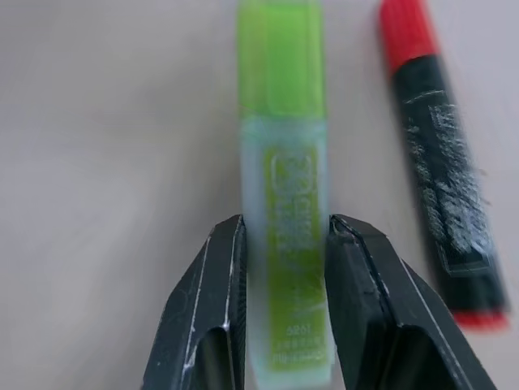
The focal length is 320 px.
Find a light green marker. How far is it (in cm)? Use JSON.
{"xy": [280, 32], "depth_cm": 8.4}
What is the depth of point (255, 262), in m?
0.09
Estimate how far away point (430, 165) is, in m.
0.11
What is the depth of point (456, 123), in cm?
10.9
